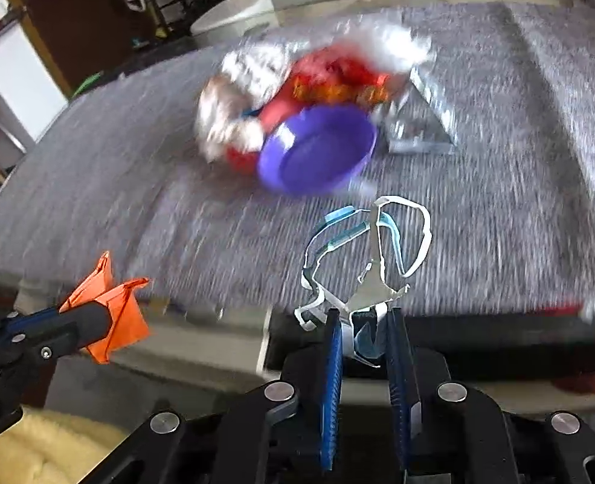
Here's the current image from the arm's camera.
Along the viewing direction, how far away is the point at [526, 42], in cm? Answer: 27.2
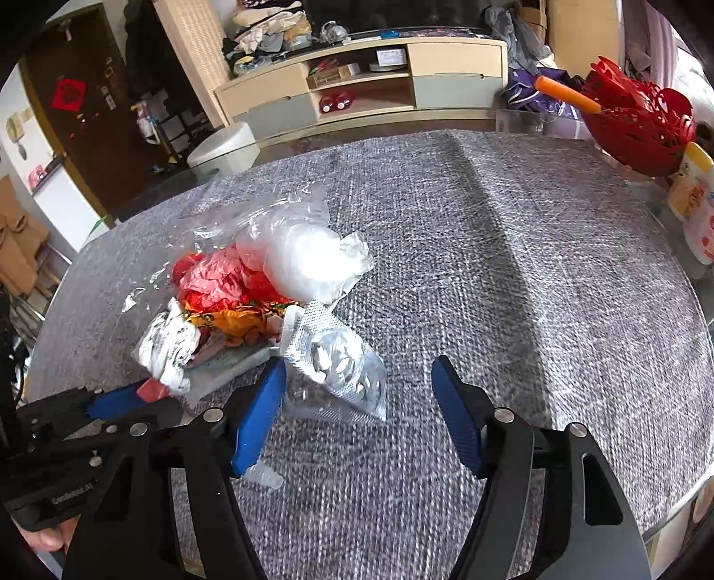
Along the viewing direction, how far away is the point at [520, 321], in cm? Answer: 13.1
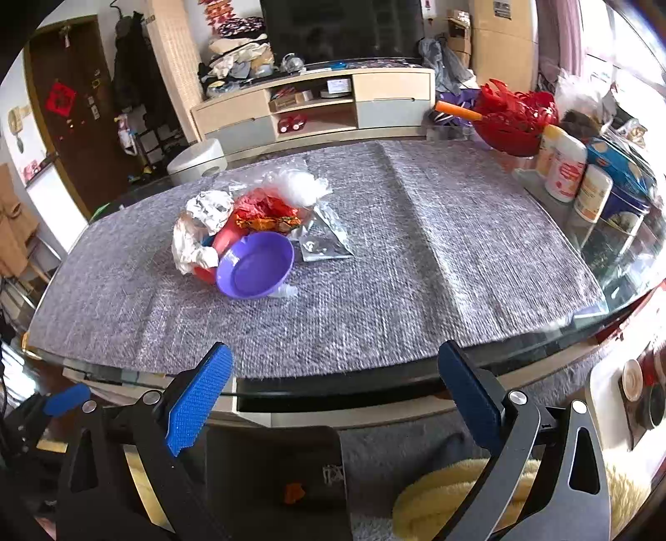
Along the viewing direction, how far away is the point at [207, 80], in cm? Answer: 122.3
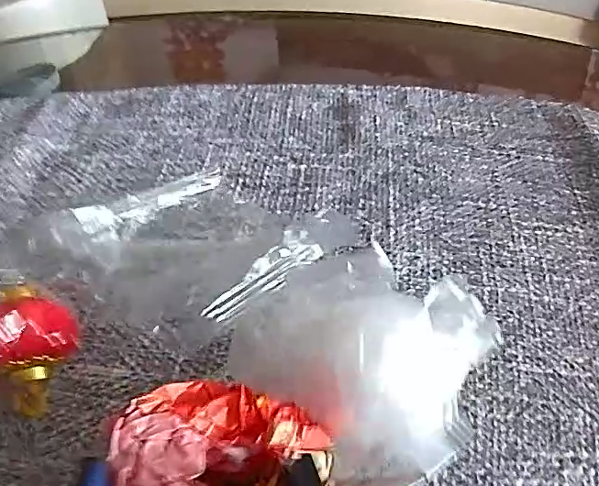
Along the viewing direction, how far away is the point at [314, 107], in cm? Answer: 29.4
